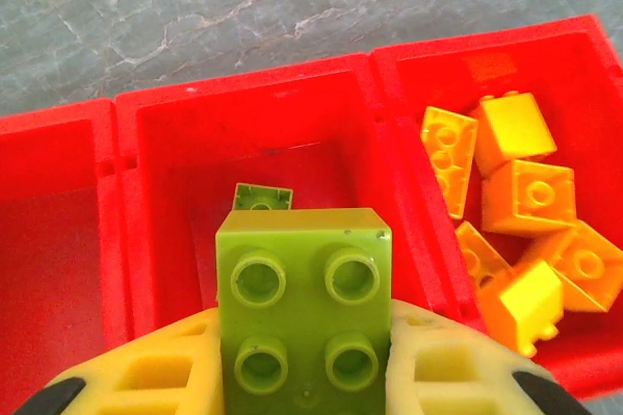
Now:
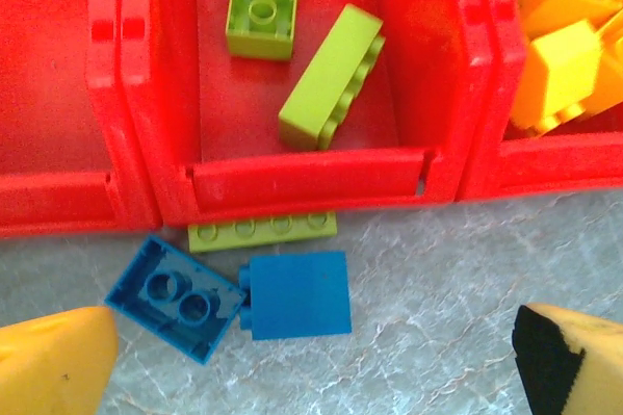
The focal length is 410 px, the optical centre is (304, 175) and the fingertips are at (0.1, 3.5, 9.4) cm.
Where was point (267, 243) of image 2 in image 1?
out of view
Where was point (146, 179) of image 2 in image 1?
out of view
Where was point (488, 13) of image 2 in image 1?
[457, 313]
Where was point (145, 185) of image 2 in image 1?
out of view
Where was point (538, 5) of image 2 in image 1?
[501, 220]
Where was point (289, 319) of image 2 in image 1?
out of view
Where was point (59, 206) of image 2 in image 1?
out of view
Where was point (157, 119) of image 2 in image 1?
out of view
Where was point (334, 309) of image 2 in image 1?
out of view
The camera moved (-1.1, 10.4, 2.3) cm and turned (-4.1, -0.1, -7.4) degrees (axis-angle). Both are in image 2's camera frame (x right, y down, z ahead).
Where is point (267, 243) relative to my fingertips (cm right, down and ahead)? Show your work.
Match in image 1: out of view, so can't triangulate
Estimated depth: about 17.6 cm
Right of the camera = (x - centre x) * depth / focal length = (267 - 304) * 17.6 / 410 = -1.6 cm
Down from the camera = (y - centre y) * depth / focal length = (243 - 175) * 17.6 / 410 = 2.9 cm
Offset = (right, down, depth) - fingertips = (-1.6, 2.9, 17.6) - (0.1, 3.5, 9.4) = (-1.7, -0.6, 8.2) cm
Between the fingers? no
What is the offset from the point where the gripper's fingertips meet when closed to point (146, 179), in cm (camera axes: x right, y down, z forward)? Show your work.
Match in image 1: out of view, so can't triangulate
Estimated depth: about 14.7 cm
Right of the camera = (x - centre x) * depth / focal length = (146 - 304) * 14.7 / 410 = -5.7 cm
Down from the camera = (y - centre y) * depth / focal length = (179 - 175) * 14.7 / 410 = 0.1 cm
Offset = (right, down, depth) - fingertips = (-5.7, 0.1, 14.7) - (0.1, 3.5, 9.4) = (-5.8, -3.4, 5.3) cm
Between the fingers? no
